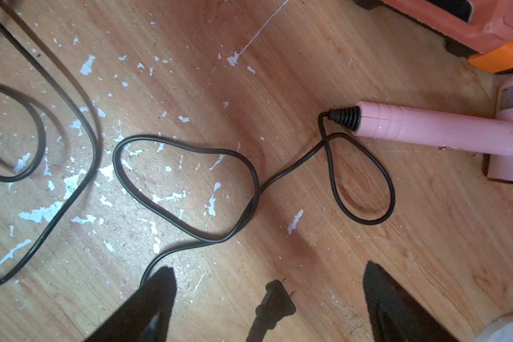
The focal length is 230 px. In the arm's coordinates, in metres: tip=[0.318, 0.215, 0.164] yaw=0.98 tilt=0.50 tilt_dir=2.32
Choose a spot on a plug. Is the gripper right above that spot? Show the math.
Plug: pixel (274, 301)
Going straight down, the gripper lands at: (255, 205)
Error right in the picture ≈ 0.022 m
Error up in the picture ≈ -0.095 m
Picture right, in the arm's axes = (cos(yaw), sin(yaw)) = (cos(0.98), sin(0.98)) = (0.557, 0.830)
Picture up, in the arm's axes = (-sin(yaw), cos(yaw)) = (-0.830, 0.557)
Move = error right · picture right + error up · picture up = 0.022 · (0.557, 0.830) + (-0.095) · (-0.830, 0.557) = (0.091, -0.035) m
Goal = tip + move = (0.318, 0.215) + (0.091, -0.035) = (0.409, 0.180) m
Distance to move = √(0.091² + (-0.035)²) = 0.097 m
Lined up (within 0.02 m)? 0.097 ≥ 0.02, so no
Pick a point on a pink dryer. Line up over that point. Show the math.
Pink dryer: pixel (446, 128)
Going straight down, the gripper lands at: (255, 205)
Error right in the picture ≈ 0.190 m
Error up in the picture ≈ 0.072 m
Picture right, in the arm's axes = (cos(yaw), sin(yaw)) = (cos(0.98), sin(0.98)) = (0.557, 0.830)
Picture up, in the arm's axes = (-sin(yaw), cos(yaw)) = (-0.830, 0.557)
Move = error right · picture right + error up · picture up = 0.190 · (0.557, 0.830) + 0.072 · (-0.830, 0.557) = (0.046, 0.198) m
Goal = tip + move = (0.318, 0.215) + (0.046, 0.198) = (0.364, 0.413) m
Distance to move = √(0.046² + 0.198²) = 0.203 m
Lined up before moving (within 0.02 m)? 0.203 ≥ 0.02, so no
